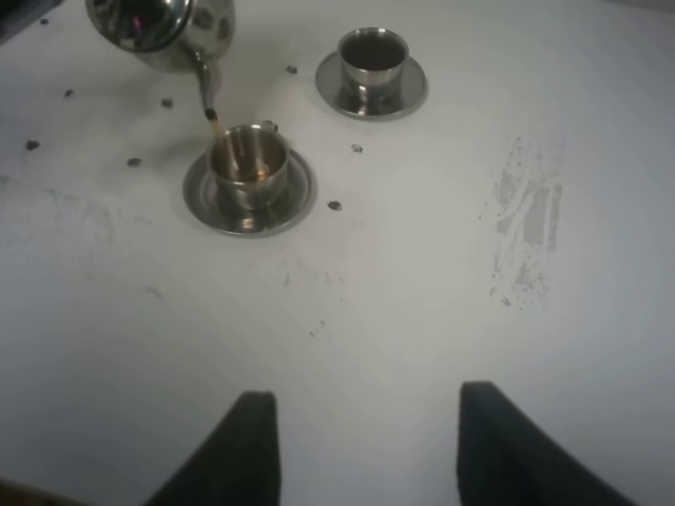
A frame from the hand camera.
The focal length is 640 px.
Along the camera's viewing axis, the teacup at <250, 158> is 48 centimeters out.
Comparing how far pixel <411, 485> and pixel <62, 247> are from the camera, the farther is pixel <62, 247>.
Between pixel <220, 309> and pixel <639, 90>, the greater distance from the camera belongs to pixel <639, 90>.
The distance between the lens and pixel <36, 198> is 47 centimeters.
